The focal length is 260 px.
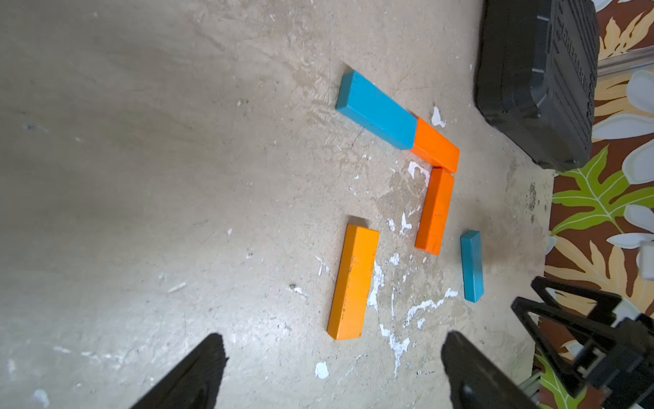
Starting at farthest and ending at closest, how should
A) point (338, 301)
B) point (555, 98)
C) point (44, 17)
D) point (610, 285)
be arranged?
point (610, 285)
point (555, 98)
point (338, 301)
point (44, 17)

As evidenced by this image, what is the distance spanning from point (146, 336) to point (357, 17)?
0.26 metres

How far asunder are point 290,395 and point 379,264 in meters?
0.13

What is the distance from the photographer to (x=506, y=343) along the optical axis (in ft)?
1.59

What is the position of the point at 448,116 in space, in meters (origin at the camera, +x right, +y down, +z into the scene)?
(0.151, -0.103, 0.314)

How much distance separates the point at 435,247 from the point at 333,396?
6.76 inches

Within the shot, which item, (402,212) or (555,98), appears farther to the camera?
(555,98)

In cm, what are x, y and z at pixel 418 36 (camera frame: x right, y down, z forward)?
(9.8, -16.8, 27.1)

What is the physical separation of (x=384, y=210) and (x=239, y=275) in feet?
0.47

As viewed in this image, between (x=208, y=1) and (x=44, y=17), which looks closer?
(x=44, y=17)

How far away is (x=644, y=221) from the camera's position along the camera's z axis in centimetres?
55.1

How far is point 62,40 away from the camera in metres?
0.12

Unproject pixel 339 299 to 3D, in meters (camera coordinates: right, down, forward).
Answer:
(0.011, 0.073, 0.214)

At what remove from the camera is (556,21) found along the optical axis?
1.018 feet

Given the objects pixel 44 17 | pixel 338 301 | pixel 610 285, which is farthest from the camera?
pixel 610 285

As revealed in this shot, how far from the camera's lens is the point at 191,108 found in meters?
0.15

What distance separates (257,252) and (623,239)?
834 millimetres

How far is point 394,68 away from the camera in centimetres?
25.1

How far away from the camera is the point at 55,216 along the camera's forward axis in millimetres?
122

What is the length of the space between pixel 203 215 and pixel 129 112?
0.06 m

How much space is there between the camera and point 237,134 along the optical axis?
167mm

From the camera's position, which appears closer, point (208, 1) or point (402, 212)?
point (208, 1)

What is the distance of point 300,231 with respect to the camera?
0.20 meters
